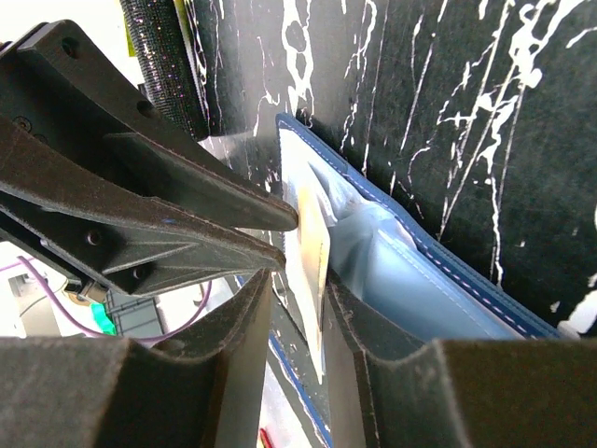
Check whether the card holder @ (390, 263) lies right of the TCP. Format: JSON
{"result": true}
